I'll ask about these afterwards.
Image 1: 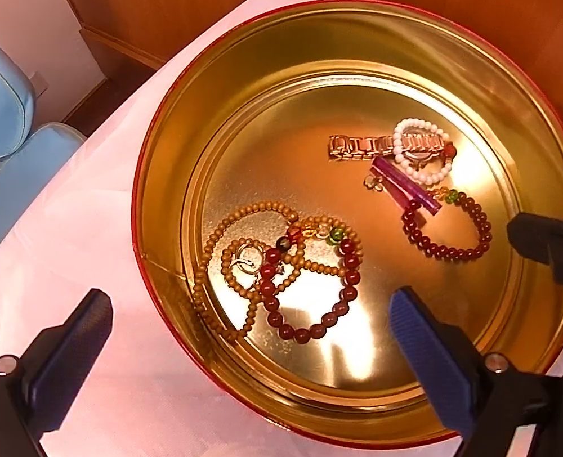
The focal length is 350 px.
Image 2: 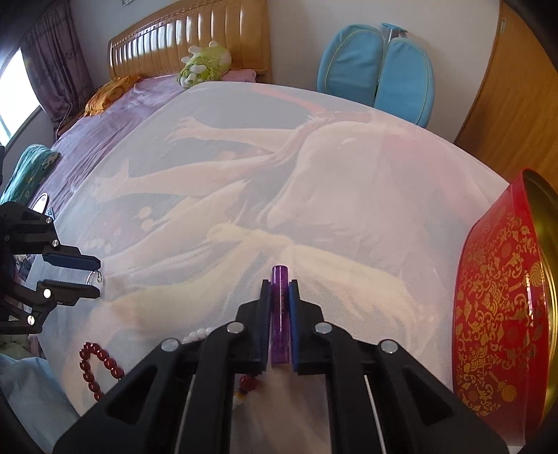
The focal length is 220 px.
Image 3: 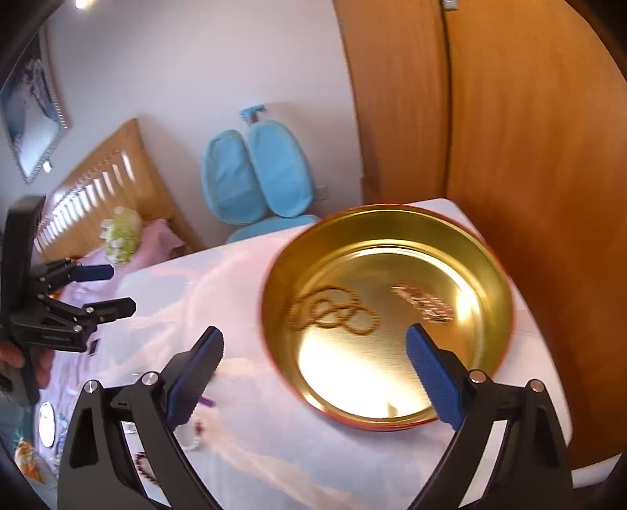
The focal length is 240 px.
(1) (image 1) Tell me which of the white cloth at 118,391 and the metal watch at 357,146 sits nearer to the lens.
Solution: The white cloth is the nearer one.
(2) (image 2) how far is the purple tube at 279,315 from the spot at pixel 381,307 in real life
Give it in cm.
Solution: Just about 6.7 cm.
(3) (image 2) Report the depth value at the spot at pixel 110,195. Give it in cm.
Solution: It's about 18.3 cm away.
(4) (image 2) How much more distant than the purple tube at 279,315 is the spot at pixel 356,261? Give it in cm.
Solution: Close to 2.7 cm.
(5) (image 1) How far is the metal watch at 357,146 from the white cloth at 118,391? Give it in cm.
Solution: The distance is about 24.4 cm.
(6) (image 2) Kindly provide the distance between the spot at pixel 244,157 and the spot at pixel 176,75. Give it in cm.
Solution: Just about 139.4 cm.
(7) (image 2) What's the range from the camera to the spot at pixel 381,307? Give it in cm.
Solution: Approximately 12.3 cm.
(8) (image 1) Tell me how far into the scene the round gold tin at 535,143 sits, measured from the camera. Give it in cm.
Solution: Approximately 19.9 cm.
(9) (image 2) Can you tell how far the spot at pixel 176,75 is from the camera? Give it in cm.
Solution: Maybe 98.7 cm.
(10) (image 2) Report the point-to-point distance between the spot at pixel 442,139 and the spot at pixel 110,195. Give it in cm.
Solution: Around 43.4 cm.
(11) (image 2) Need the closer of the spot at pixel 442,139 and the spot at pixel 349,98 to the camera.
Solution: The spot at pixel 442,139 is nearer.
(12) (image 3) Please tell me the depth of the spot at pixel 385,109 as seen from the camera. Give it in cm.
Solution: I'd say 64.9 cm.
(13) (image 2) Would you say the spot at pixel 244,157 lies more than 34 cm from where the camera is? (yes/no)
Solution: no
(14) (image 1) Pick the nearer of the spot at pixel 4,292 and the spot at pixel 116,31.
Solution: The spot at pixel 4,292 is closest.
